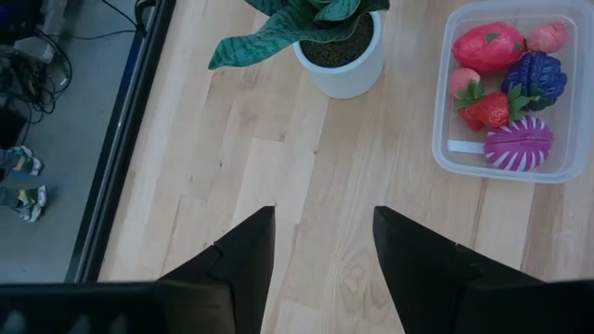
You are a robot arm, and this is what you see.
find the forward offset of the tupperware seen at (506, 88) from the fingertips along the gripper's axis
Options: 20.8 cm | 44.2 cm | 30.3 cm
20.8 cm
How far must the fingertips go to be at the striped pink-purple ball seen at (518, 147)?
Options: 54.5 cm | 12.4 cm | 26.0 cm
26.0 cm
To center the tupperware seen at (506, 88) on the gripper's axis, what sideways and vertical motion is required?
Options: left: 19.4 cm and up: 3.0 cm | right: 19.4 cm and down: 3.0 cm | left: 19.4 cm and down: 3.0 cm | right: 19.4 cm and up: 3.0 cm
right: 19.4 cm and up: 3.0 cm
